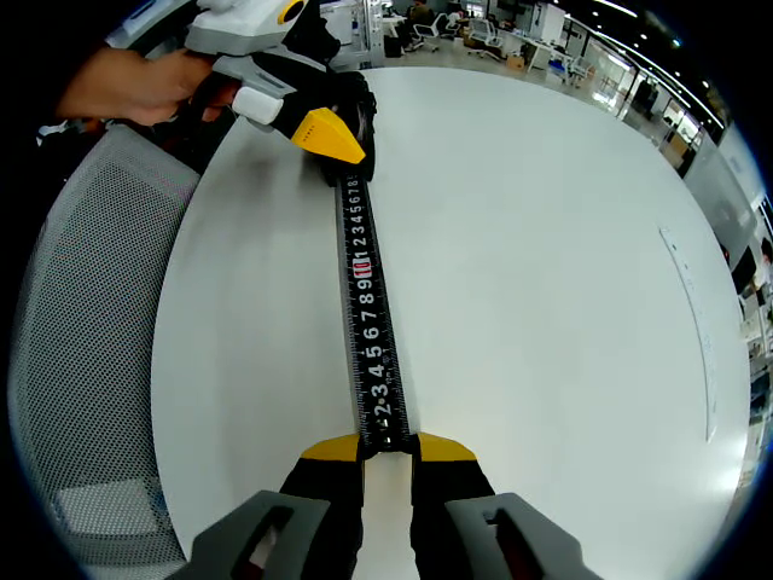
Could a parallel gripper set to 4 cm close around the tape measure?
Yes

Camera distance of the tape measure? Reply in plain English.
The camera sees the tape measure at a depth of 12.0 cm.

